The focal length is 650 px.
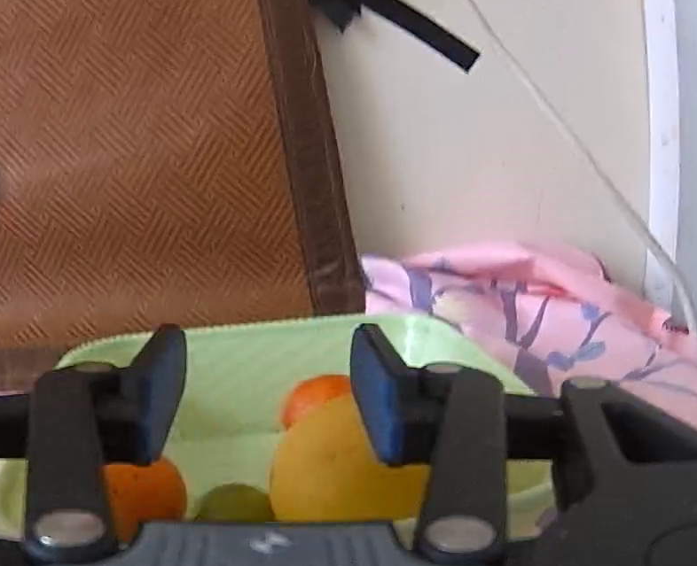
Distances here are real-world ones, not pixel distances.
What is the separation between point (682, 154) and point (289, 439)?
0.40m

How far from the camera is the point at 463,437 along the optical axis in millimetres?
81

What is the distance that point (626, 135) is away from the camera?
485 millimetres

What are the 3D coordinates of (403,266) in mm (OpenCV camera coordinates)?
(38, -11, 454)

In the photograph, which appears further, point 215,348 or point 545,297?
point 545,297

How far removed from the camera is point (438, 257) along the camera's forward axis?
18.51 inches

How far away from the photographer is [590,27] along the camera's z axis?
46.0 cm

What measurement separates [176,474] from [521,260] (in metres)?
0.30

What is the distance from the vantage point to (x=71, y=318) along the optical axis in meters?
0.44

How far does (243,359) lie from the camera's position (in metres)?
0.31

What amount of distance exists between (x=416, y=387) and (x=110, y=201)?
0.37 meters

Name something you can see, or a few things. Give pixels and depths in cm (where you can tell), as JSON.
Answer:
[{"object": "yellow fruit", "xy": [333, 470], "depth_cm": 17.4}, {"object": "basket", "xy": [245, 368], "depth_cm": 30.8}, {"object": "green tomato", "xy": [236, 503]}]

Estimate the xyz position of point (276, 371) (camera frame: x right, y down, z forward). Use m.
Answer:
(-0.033, 0.042, 0.310)

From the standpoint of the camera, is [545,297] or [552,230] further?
[552,230]

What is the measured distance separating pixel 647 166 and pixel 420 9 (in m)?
0.22

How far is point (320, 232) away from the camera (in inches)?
17.60

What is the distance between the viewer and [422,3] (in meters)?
0.44

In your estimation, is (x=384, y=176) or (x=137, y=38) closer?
(x=137, y=38)
